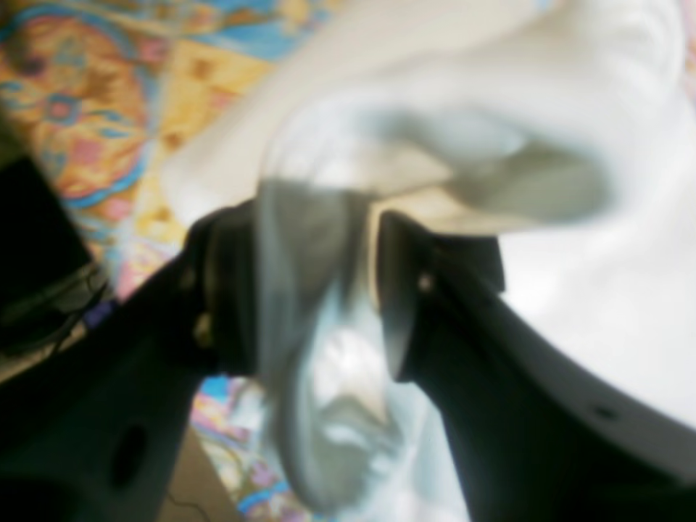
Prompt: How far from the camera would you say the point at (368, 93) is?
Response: It's about 14.8 cm away.

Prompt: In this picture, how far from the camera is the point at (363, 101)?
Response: It's about 14.8 cm away.

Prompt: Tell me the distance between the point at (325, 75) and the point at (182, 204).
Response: About 8.0 cm apart.

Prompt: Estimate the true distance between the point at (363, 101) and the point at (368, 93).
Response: About 0.4 cm.

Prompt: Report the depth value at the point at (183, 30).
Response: Looks like 15.6 cm.

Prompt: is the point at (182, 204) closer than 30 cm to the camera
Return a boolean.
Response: True

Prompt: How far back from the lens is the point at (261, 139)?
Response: 15.3 cm, roughly.

